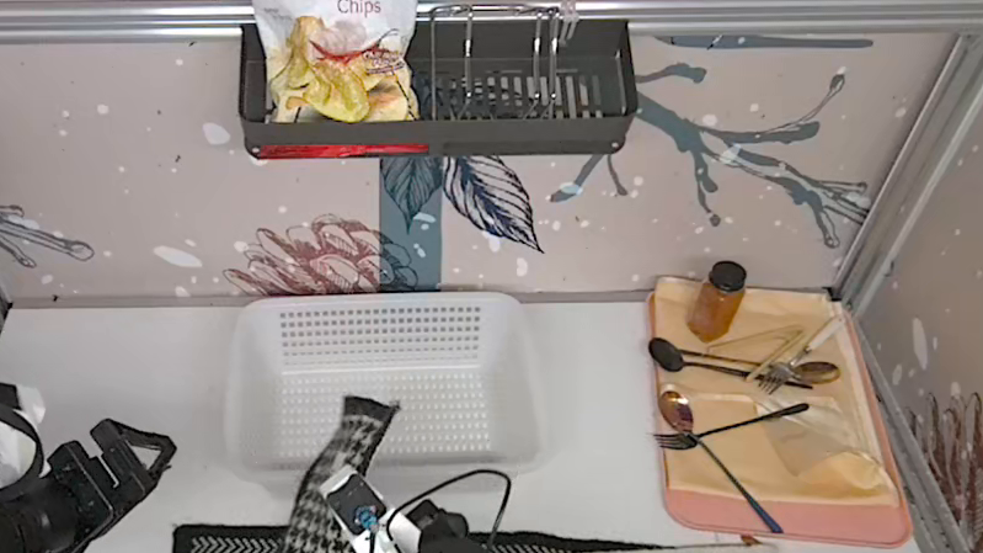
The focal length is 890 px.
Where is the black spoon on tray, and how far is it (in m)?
(666, 352), 1.153 m
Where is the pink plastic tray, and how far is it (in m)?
(787, 434), 1.079 m
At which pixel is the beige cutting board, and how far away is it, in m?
(783, 402), 1.109 m
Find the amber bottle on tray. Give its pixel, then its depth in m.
(714, 308), 1.146 m
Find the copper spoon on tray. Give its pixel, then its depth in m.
(673, 407), 1.089 m
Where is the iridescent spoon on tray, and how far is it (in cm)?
(808, 368), 113.7 cm
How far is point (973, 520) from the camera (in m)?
1.029
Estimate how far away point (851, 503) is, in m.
1.014
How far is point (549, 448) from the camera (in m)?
0.958
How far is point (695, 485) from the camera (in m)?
1.032
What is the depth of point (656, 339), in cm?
116.9
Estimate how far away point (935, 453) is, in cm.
109.9
